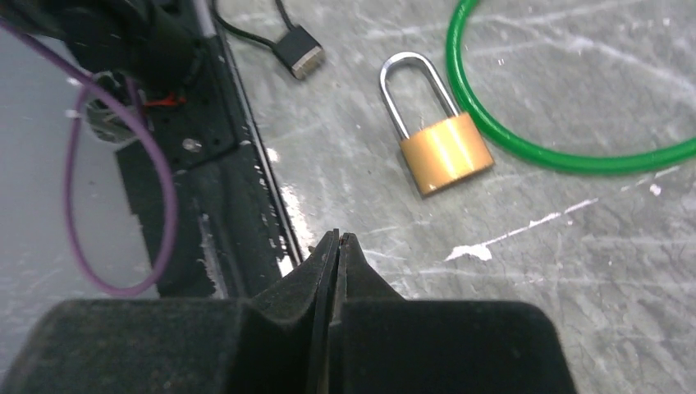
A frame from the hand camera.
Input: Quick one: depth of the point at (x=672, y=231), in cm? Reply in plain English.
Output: Relative to the camera, the point at (x=672, y=231) sits at a depth of 24.0 centimetres.
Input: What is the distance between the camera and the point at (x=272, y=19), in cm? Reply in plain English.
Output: The z-distance from the camera to the point at (x=272, y=19) is 32.5 centimetres.
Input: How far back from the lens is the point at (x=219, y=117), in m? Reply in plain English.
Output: From where the picture was taken, the point at (x=219, y=117) is about 0.307 metres away.
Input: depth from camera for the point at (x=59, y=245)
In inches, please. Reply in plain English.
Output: Along the camera's viewing axis, the point at (x=59, y=245) is 12.7 inches out.
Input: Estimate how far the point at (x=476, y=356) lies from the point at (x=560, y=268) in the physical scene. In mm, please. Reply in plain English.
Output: distance from the point at (x=560, y=268) to the point at (x=476, y=356) is roughly 259 millimetres
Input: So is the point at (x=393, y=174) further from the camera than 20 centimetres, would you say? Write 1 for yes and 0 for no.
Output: 1
